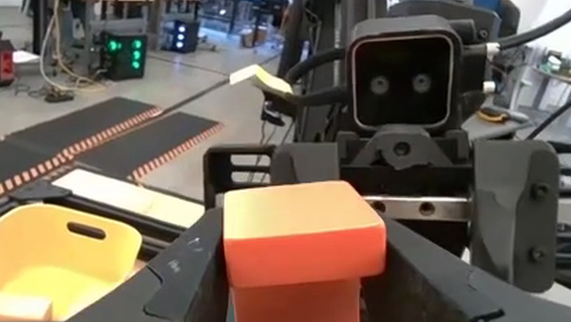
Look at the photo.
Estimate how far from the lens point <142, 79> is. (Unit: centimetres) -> About 470.4 centimetres from the camera.
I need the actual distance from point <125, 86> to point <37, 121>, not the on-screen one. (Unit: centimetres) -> About 141.5 centimetres, straight-line.
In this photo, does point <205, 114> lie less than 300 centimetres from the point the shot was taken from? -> Nope.
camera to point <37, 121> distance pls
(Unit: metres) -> 3.036 metres or so.
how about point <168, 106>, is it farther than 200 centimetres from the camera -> Yep.
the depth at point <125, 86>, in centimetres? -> Roughly 435.9 centimetres from the viewpoint.
